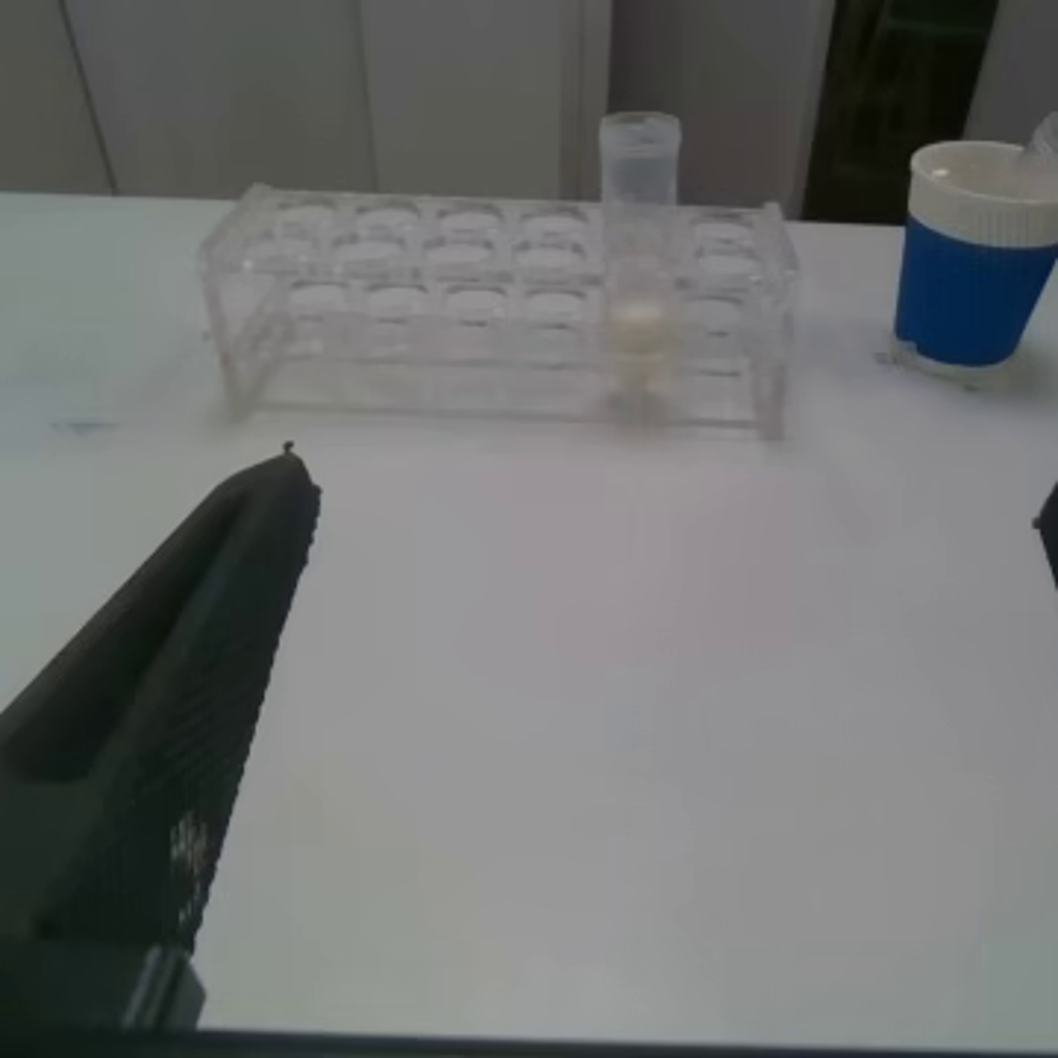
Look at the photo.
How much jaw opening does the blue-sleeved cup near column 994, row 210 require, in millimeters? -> Around 66mm, I'd say.
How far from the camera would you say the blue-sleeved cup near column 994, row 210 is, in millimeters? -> 397mm from the camera.
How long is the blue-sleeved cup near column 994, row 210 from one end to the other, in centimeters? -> close to 10.3cm
